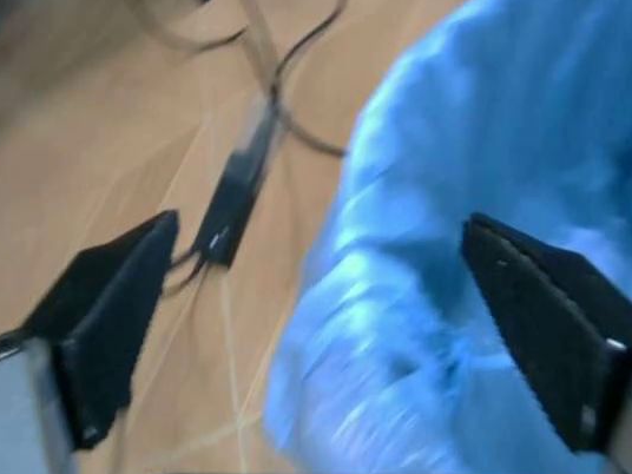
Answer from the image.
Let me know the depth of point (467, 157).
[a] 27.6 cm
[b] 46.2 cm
a
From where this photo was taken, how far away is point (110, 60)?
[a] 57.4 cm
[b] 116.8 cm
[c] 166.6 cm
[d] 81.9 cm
d
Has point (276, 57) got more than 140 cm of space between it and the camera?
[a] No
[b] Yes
a
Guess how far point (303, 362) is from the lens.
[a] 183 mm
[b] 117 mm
a
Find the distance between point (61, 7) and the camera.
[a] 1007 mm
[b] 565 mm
a
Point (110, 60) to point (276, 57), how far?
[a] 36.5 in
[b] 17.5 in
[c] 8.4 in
b
